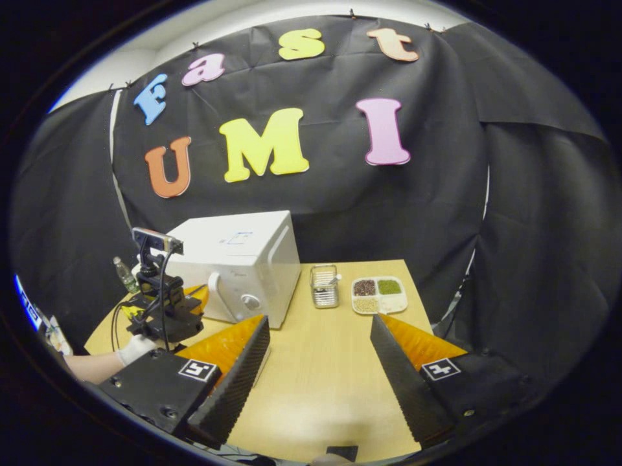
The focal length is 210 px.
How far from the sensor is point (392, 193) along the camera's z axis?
75.7 centimetres

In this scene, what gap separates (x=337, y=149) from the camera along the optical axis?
28.59 inches

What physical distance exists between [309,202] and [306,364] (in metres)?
0.65

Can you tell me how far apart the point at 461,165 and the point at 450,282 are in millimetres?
681

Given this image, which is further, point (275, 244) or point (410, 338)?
point (275, 244)

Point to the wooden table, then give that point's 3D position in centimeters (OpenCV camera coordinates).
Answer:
[322,362], at (2.7, 34.8, 40.1)

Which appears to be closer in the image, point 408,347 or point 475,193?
point 408,347

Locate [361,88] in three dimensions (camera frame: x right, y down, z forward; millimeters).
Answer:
(193, -639, 599)

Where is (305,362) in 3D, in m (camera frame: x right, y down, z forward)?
(-0.014, 0.351, 0.409)

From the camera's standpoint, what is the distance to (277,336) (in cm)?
49.2

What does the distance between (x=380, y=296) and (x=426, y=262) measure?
439 mm

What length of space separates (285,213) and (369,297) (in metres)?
0.41

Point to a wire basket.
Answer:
(324, 285)

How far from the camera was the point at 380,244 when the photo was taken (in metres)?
0.86

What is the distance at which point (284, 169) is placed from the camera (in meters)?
0.80

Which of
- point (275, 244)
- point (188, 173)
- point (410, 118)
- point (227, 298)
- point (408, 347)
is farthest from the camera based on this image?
point (188, 173)

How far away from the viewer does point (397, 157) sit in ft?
2.26

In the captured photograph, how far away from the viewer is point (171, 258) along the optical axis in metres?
0.46

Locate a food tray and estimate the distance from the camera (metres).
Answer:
(379, 294), 0.591 metres

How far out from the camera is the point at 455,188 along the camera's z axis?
68.9 centimetres
